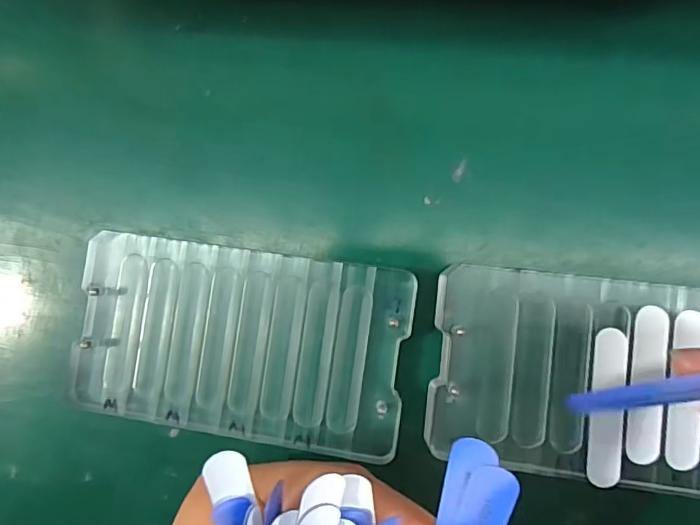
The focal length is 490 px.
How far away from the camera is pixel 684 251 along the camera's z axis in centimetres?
19.0

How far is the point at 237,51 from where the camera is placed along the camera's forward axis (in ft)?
0.643

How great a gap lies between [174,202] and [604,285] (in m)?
0.161

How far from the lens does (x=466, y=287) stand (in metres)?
0.183

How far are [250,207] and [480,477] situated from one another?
12.5 cm

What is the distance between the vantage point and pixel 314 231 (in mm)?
191

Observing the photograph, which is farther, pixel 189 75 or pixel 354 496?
pixel 189 75

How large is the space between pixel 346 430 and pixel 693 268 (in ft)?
0.445

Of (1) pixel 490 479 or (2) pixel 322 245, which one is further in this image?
(2) pixel 322 245

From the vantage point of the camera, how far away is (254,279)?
0.179 meters

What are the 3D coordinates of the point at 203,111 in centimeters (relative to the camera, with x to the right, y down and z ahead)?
(-6.0, -6.1, 19.4)

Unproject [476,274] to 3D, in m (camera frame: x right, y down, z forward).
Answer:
(0.044, 0.004, 0.183)

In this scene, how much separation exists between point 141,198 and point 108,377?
7.1cm

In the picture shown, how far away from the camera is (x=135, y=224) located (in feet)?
0.624

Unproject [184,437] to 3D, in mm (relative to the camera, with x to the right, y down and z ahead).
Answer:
(-65, 68, 186)

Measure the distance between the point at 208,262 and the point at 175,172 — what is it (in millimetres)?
44

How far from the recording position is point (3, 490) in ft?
0.606

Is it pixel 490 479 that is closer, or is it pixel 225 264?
pixel 490 479

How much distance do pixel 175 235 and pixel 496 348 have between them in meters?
0.127

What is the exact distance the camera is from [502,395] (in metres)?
0.178

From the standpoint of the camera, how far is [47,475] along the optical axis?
18.6 centimetres
